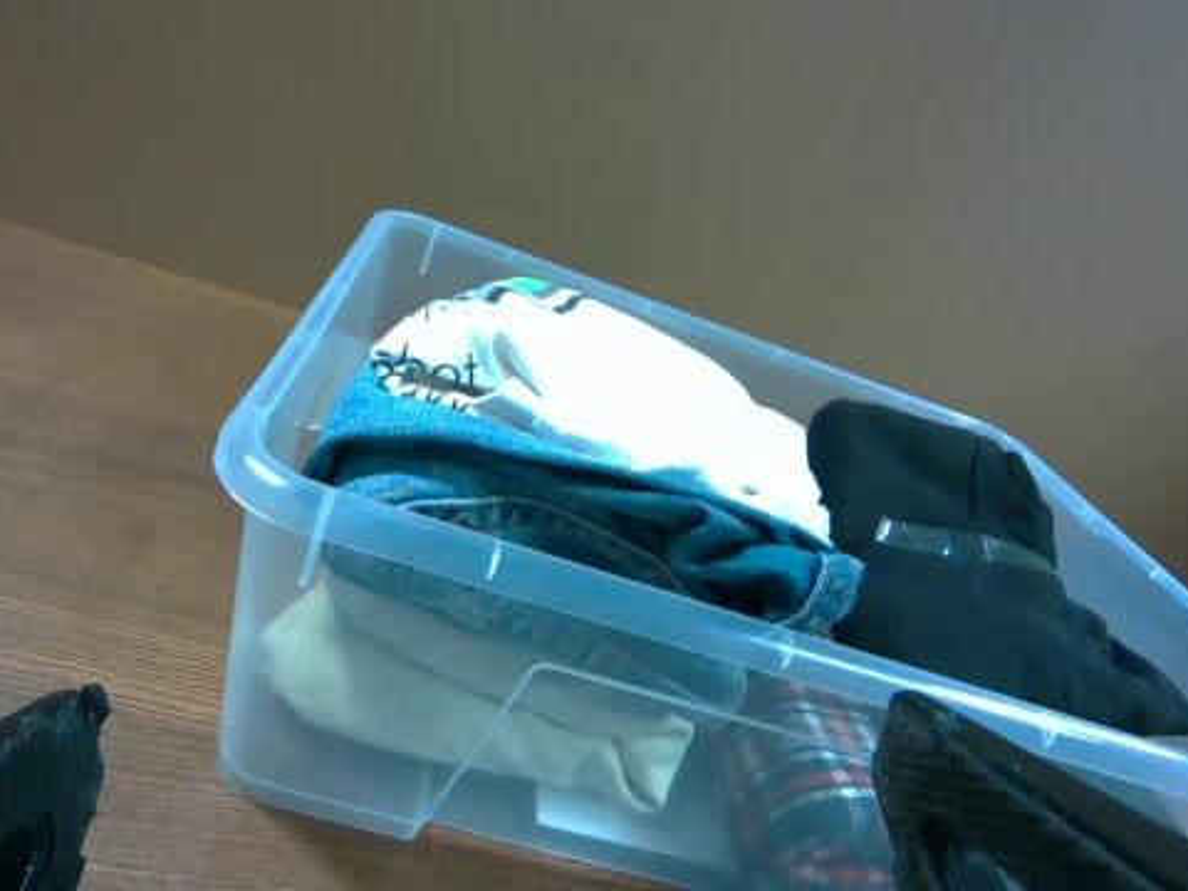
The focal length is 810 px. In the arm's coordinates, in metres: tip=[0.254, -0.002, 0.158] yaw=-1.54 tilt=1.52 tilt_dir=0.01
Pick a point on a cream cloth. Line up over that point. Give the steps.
Cream cloth: at (421, 706)
Going straight down, the gripper lands: below the picture
Error right in the picture ≈ 0.017 m
Error up in the picture ≈ 0.102 m
Picture right, in the arm's axes = (cos(yaw), sin(yaw)) = (cos(-1.54), sin(-1.54)) = (0.031, -1.000)
Picture up, in the arm's axes = (-sin(yaw), cos(yaw)) = (1.000, 0.031)
Move = error right × picture right + error up × picture up = 0.017 × (0.031, -1.000) + 0.102 × (1.000, 0.031) = (0.103, -0.014) m
Target = tip + move = (0.254, -0.002) + (0.103, -0.014) = (0.357, -0.016) m
Distance to move = √(0.103² + (-0.014)²) = 0.104 m
Lined up before the move (within 0.02 m)? 0.104 ≥ 0.02, so no
